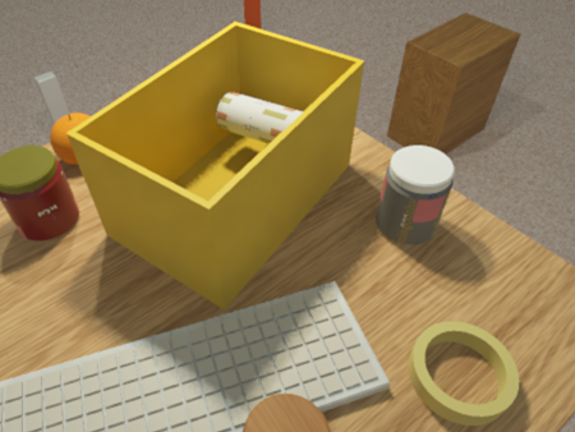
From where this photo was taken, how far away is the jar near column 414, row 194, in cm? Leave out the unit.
56.1
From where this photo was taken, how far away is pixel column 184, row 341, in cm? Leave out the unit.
50.8
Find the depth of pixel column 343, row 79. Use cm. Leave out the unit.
57.2
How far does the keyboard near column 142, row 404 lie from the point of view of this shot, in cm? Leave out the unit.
46.2
